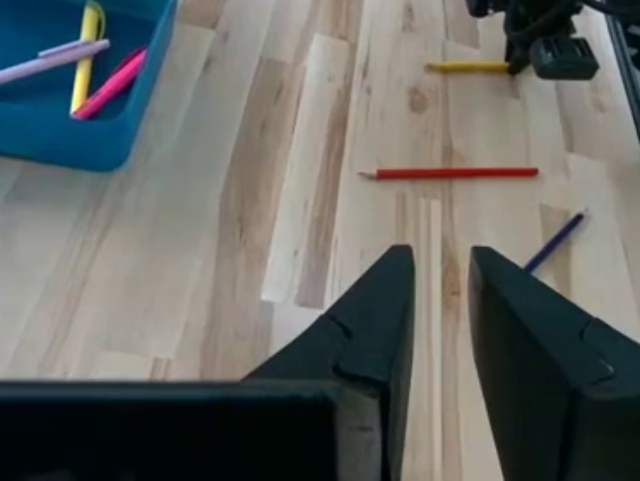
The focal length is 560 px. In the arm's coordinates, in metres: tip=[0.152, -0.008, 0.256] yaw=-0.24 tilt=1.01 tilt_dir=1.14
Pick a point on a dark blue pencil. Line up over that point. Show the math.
Dark blue pencil: at (557, 240)
Spot straight below the gripper: (285, 478)
Error right in the image ~ 0.214 m
Error up in the image ~ 0.195 m
Image right, in the arm's axes = (cos(yaw), sin(yaw)) = (cos(-0.24), sin(-0.24)) = (0.971, -0.238)
Image up, in the arm's axes = (-sin(yaw), cos(yaw)) = (0.238, 0.971)
Move = error right * image right + error up * image up = 0.214 * (0.971, -0.238) + 0.195 * (0.238, 0.971) = (0.254, 0.138) m
New position = tip + move = (0.152, -0.008) + (0.254, 0.138) = (0.406, 0.130) m
Distance to move = sqrt(0.254**2 + 0.138**2) = 0.289 m
Lined up already (within 0.02 m)? 0.289 >= 0.02, so no
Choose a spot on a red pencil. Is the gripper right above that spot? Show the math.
Red pencil: at (466, 172)
Spot straight below the gripper: (285, 478)
Error right in the image ~ 0.131 m
Error up in the image ~ 0.250 m
Image right, in the arm's axes = (cos(yaw), sin(yaw)) = (cos(-0.24), sin(-0.24)) = (0.971, -0.238)
Image up, in the arm's axes = (-sin(yaw), cos(yaw)) = (0.238, 0.971)
Move = error right * image right + error up * image up = 0.131 * (0.971, -0.238) + 0.250 * (0.238, 0.971) = (0.187, 0.212) m
New position = tip + move = (0.152, -0.008) + (0.187, 0.212) = (0.339, 0.204) m
Distance to move = sqrt(0.187**2 + 0.212**2) = 0.283 m
Lined up (within 0.02 m)? 0.283 >= 0.02, so no
